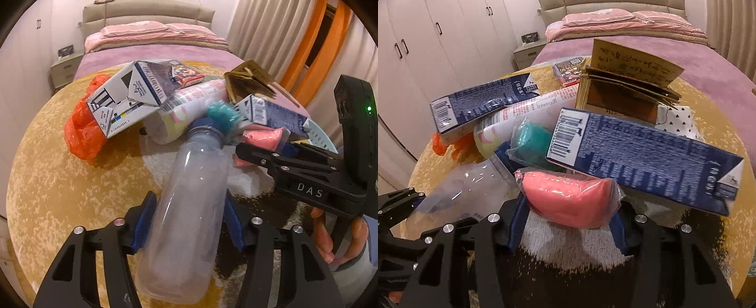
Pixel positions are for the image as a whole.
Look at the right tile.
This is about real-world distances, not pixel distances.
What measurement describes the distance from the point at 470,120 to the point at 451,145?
153 millimetres

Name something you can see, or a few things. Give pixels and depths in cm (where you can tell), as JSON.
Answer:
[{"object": "purple cover", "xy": [699, 65]}, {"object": "white printed tube", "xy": [527, 109], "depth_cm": 15.0}, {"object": "pink wrapped packet", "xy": [568, 201], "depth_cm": 8.6}, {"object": "nightstand", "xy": [527, 53], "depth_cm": 172.8}]

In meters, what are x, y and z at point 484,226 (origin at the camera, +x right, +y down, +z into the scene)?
(-0.042, 0.037, 0.068)

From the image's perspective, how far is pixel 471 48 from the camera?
1.068 meters

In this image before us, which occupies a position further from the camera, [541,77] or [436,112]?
[541,77]

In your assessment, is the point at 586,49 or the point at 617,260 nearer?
the point at 617,260

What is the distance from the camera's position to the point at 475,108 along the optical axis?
13.8 cm

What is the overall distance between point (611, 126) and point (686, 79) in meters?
0.751

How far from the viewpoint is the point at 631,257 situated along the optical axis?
0.316ft

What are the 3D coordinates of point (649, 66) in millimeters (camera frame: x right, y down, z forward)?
(64, -67, 99)

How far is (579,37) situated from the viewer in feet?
3.787

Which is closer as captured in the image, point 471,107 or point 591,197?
point 591,197

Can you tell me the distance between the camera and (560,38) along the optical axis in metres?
1.193

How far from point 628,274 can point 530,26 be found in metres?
2.547

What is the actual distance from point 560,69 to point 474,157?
19.9 centimetres

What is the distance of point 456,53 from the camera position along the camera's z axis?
908mm

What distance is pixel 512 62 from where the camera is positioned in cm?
184.4

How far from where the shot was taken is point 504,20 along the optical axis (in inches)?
58.09
